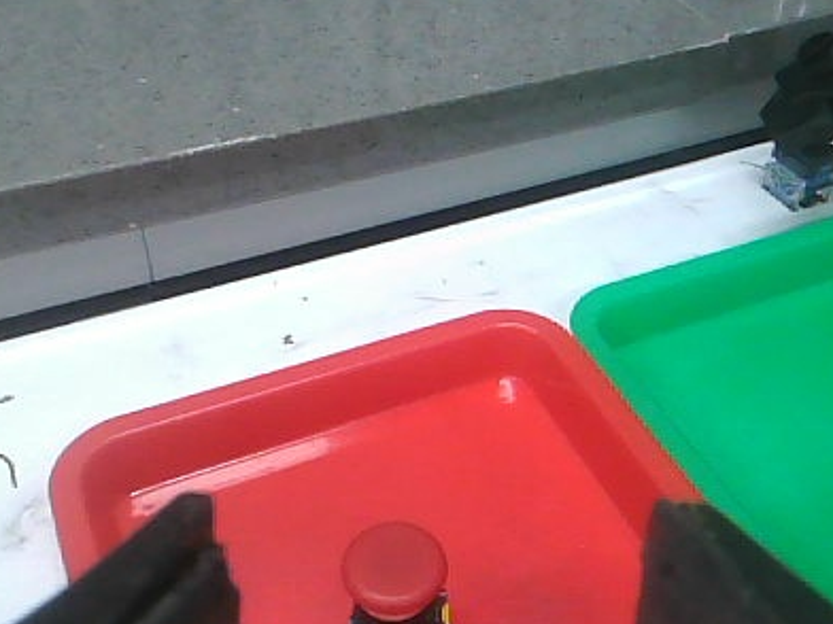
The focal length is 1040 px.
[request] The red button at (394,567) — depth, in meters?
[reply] The camera is 0.375 meters from the red button at (394,567).
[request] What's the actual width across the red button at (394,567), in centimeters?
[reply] Roughly 3.6 centimeters.
